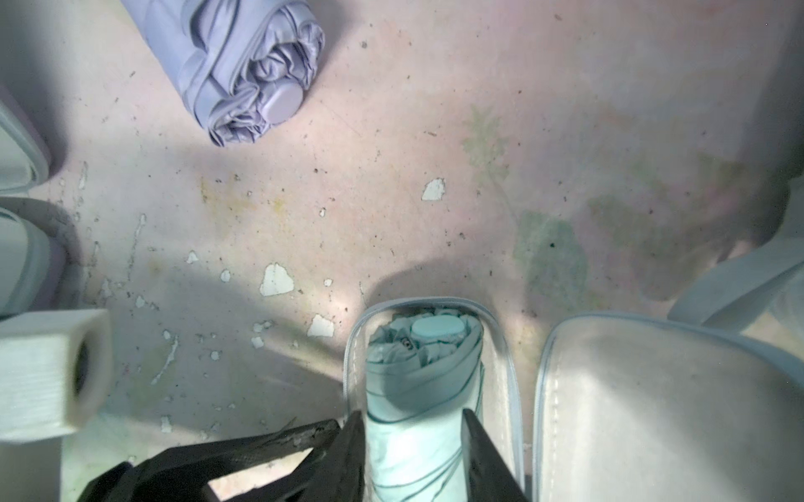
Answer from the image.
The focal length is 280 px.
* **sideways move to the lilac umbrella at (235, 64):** left 69 mm
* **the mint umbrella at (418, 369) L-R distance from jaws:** right 4 mm
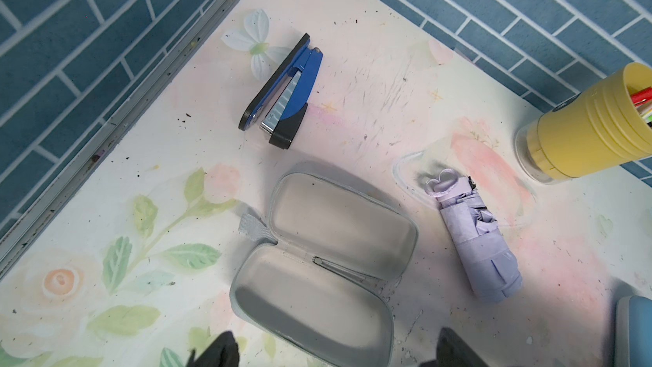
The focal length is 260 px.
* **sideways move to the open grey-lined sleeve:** left 15 mm
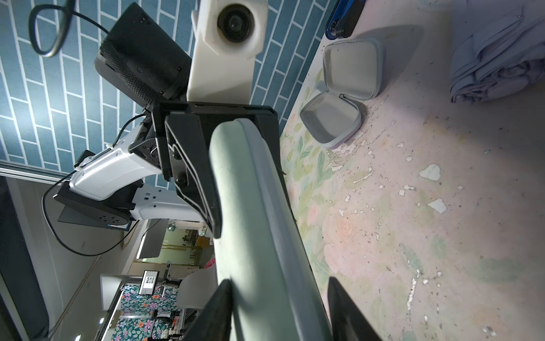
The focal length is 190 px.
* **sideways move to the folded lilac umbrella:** right 178 mm
